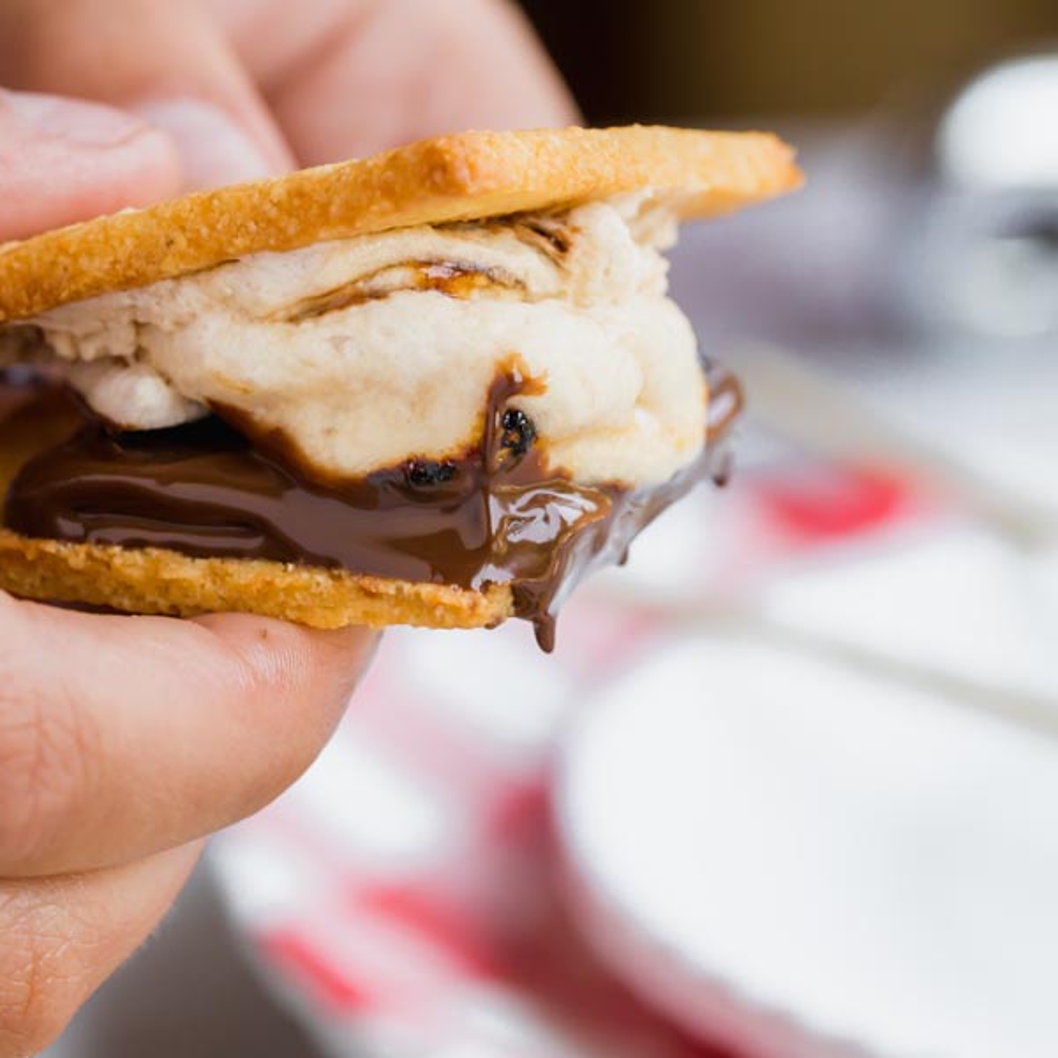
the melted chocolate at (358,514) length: 50mm
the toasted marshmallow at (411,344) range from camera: 170mm
